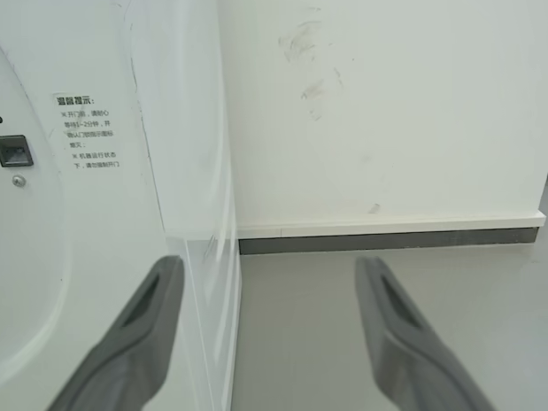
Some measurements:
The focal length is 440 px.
### Find a scuffed white wall. Give the pixel, then the depth in mm.
(389, 63), 849 millimetres

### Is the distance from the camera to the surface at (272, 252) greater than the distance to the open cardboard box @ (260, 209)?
not in frame

### Out of the surface at (111, 391) and the surface at (312, 300), which is closer in?
surface at (111, 391)

### distance camera the surface at (497, 120)
Use mm. Digits only.
892

